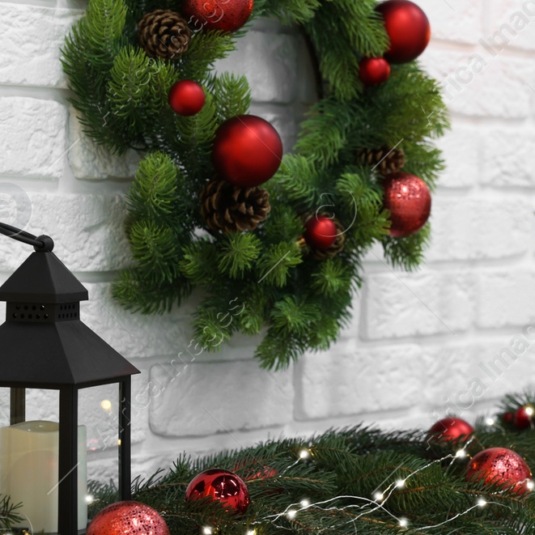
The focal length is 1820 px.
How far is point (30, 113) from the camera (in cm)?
159.0
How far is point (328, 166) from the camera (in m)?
1.751
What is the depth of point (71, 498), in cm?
135.0
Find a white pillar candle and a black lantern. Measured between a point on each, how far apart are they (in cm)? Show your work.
White pillar candle: at (37, 473), depth ≈ 138.3 cm
Black lantern: at (44, 365), depth ≈ 132.9 cm
Gap across the image ≈ 8.4 cm
Depth gap = 138.3 - 132.9 = 5.4 cm
Straight-line distance = √(gap across the image² + depth gap²) = √(8.4² + 5.4²) = 10.0 cm
